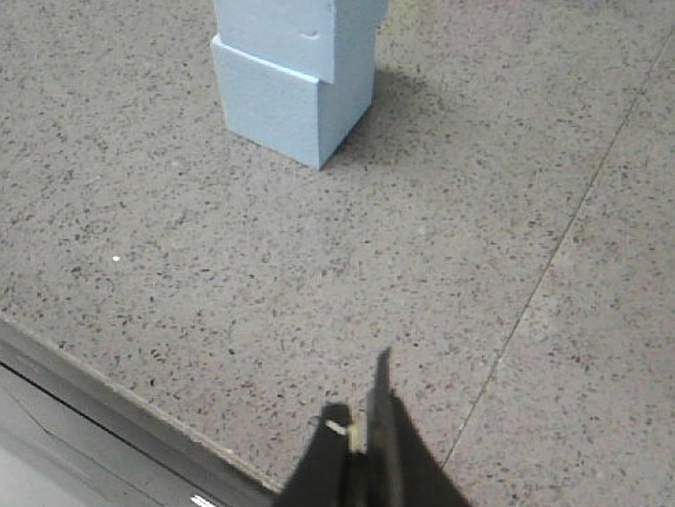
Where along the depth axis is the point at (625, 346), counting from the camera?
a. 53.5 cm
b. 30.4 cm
b
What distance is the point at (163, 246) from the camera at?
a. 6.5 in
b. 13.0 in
b
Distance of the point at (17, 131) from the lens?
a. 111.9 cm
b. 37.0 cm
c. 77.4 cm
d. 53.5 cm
b
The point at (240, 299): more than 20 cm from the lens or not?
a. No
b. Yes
b
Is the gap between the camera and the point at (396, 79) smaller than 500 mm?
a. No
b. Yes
b
